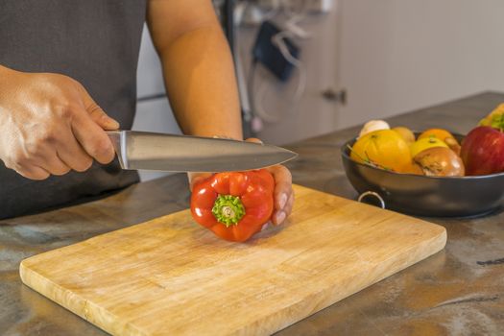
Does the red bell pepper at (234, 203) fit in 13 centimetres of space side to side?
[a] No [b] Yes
[b]
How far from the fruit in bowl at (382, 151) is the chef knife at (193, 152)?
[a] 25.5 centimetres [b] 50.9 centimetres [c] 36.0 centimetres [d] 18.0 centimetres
[a]
